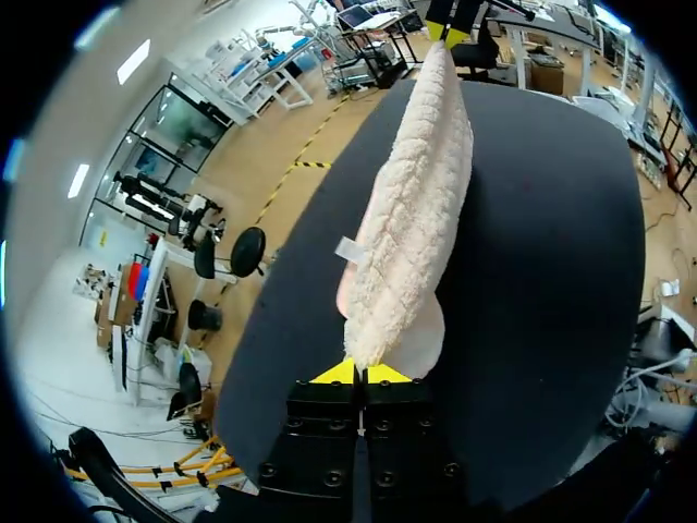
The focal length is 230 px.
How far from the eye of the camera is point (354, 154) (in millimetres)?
478

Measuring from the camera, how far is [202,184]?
10.378 ft

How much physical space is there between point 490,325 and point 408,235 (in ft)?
0.778

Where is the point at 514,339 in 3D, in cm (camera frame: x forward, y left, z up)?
(24.5, -20.7, -9.2)

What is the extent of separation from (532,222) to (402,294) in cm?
30.5

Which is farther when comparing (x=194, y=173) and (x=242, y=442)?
(x=194, y=173)

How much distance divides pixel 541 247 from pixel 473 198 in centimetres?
13.6

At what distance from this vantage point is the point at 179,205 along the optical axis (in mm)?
2040

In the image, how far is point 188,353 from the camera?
4.831 feet

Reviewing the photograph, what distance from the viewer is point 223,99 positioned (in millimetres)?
2579

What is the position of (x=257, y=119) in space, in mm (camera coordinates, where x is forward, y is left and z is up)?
(2986, 1678, 2523)

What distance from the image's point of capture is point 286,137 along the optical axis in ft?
7.168

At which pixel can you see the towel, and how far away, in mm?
[413,218], 108 mm

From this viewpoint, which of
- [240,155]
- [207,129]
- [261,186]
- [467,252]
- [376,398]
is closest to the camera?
[376,398]

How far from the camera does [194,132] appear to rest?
123.72 inches

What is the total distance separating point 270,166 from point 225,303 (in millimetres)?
1438

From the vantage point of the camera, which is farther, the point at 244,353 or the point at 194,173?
the point at 194,173

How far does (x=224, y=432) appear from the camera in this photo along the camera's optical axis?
0.411 metres
